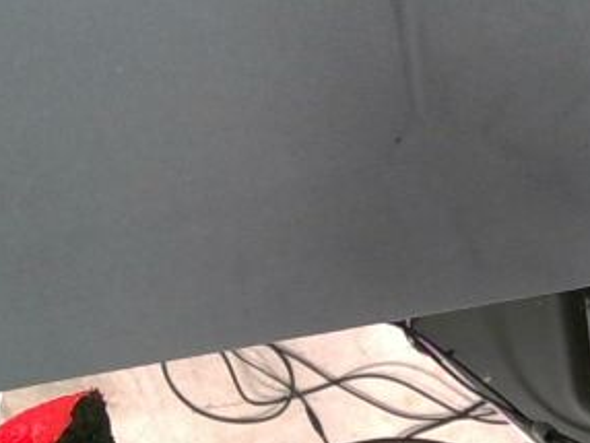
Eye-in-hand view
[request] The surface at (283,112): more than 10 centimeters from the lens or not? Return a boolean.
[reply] True
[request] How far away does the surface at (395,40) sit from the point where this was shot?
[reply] 24.5 centimeters
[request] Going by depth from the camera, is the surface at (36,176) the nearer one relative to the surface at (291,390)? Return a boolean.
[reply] True
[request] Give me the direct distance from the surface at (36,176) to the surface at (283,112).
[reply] 8.4 centimeters
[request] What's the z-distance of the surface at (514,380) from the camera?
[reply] 93.8 centimeters
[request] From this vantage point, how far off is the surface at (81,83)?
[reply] 26.2 centimeters
